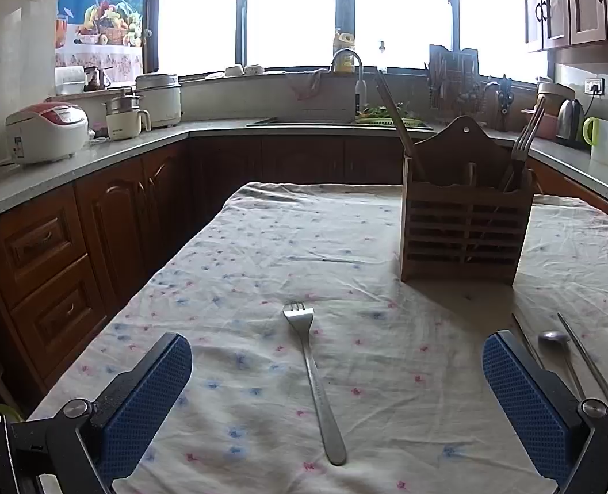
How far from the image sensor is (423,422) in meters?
0.22

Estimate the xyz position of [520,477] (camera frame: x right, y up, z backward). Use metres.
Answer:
(0.133, -0.150, -0.160)

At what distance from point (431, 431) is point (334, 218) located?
408 millimetres

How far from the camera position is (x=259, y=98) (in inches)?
75.27

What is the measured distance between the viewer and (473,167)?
1.099ft

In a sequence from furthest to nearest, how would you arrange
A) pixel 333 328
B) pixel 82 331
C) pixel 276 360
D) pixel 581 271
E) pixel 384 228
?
pixel 82 331 → pixel 384 228 → pixel 581 271 → pixel 333 328 → pixel 276 360

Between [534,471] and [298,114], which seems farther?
[298,114]

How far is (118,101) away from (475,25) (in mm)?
1997

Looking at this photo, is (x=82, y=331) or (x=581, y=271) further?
(x=82, y=331)

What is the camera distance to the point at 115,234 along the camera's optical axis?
43.91 inches

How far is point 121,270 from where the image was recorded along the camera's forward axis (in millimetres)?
1157

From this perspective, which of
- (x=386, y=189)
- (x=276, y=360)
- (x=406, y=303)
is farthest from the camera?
(x=386, y=189)

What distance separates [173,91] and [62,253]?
1.20 m

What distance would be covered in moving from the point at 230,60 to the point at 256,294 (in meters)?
2.12

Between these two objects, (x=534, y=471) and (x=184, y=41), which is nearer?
(x=534, y=471)

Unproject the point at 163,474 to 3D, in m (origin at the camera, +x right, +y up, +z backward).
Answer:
(-0.093, -0.145, -0.181)

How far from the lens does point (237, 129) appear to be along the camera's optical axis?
4.745ft

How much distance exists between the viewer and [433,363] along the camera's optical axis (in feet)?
0.89

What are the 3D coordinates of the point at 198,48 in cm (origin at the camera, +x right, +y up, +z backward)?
(-73.1, 131.4, -203.8)

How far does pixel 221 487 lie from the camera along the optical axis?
177 mm

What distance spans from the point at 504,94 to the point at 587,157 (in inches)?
25.15

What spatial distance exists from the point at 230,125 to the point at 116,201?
0.70 m

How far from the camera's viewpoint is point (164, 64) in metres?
2.12
